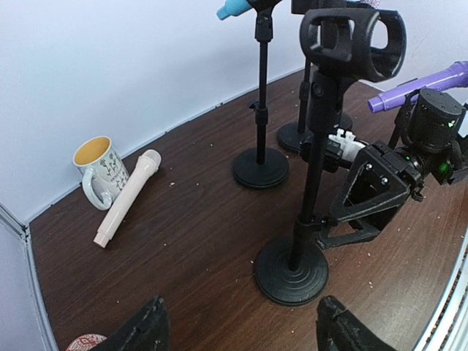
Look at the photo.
(1) How far left or right of the fingertips is the near-upright stand at (260, 167) (centimeters)? Just the number. Positive means left.
Solution: -3.5
(2) what in-plane offset gets the end effector aligned with the microphone at (395, 98) in the wrist cam view
[centimeters] Just the number. Count left and down as positive.
Solution: (-24.4, -7.6)
(3) Give the along-axis distance from the fingertip plane to the near-upright stand at (260, 167). [centimeters] Just the number.
Solution: 39.2
(4) how far forward along the tool axis is the microphone at (395, 98) relative to the finger tips
[centimeters] Just the number.
Solution: 29.0
